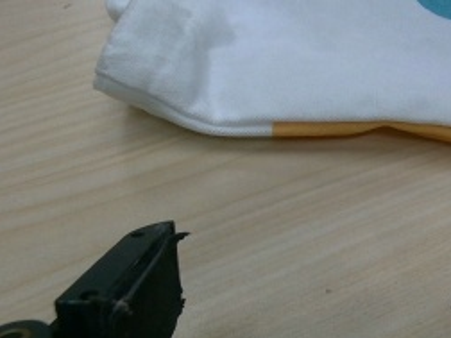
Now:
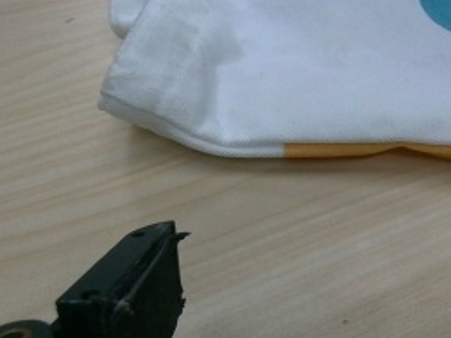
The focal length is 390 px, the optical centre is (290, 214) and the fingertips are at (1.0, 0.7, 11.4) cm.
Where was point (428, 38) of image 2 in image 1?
[416, 22]
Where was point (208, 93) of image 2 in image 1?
[200, 75]
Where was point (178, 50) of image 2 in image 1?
[170, 33]
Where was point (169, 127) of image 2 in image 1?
[161, 106]
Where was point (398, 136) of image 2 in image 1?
[382, 115]
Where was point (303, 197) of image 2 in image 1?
[291, 174]
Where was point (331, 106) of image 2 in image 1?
[319, 86]
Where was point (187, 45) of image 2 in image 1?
[180, 27]
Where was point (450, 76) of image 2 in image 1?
[435, 57]
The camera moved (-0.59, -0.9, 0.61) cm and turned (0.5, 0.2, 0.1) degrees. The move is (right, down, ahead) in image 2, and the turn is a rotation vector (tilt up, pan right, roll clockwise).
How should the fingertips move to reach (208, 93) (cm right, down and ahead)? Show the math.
In image 1: (200, 75)
Lens distortion: small, but the parallax is too slight for a reliable depth
Depth ≈ 17.8 cm
Right of the camera = (x - centre x) × depth / focal length = (208 - 290) × 17.8 / 390 = -3.7 cm
Down from the camera = (y - centre y) × depth / focal length = (93 - 214) × 17.8 / 390 = -5.5 cm
Offset = (right, down, depth) - fingertips = (-3.7, -5.5, 17.8) - (1.0, 0.7, 11.4) = (-4.7, -6.2, 6.4) cm
Between the fingers? no
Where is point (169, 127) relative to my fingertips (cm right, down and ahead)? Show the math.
In image 1: (161, 106)
Lens distortion: small
Without the rotation = (161, 106) rotated by (-0.5, -0.2, -0.1) degrees = (160, 110)
Parallax in y = 110 - 127 = -17 px
Pixels from centre = 110 - 214 = -104 px
Depth = (focal length × move down - pixels from centre × move ahead) / parallax = (390 × (-0.9) - (-104) × 0.61) / (-17) = (-351 - (-63.44)) / (-17) = -287.56 / (-17) = 16.9 cm
Right of the camera = (x - centre x) × depth / focal length = (169 - 290) × 16.9 / 390 = -5.2 cm
Down from the camera = (y - centre y) × depth / focal length = (127 - 214) × 16.9 / 390 = -3.8 cm
Offset = (right, down, depth) - fingertips = (-5.2, -3.8, 16.9) - (1.0, 0.7, 11.4) = (-6.2, -4.5, 5.5) cm
Between the fingers? no
